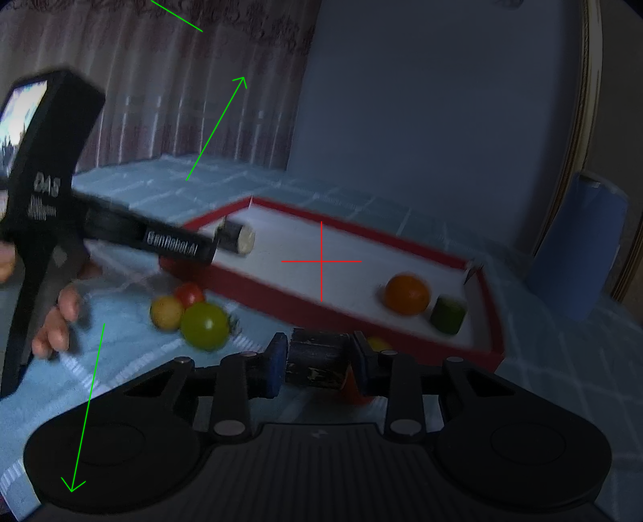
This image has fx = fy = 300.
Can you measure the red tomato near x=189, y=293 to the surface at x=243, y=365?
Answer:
~14 cm
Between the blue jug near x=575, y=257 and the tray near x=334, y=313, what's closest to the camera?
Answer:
The tray
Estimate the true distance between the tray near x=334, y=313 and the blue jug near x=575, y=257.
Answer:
~41 cm
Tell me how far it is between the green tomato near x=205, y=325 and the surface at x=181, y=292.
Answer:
~4 cm
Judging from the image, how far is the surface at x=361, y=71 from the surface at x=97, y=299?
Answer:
~133 cm
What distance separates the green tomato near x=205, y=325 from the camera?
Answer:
~18 cm
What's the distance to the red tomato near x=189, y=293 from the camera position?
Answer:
~21 cm
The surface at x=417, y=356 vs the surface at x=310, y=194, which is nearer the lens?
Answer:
The surface at x=417, y=356
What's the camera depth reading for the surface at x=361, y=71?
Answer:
~111 cm
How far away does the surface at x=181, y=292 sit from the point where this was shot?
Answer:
~21 cm
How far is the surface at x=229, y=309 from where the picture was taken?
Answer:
~24 cm
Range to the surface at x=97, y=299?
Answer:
~19 cm
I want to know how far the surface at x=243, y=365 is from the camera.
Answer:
~9 cm
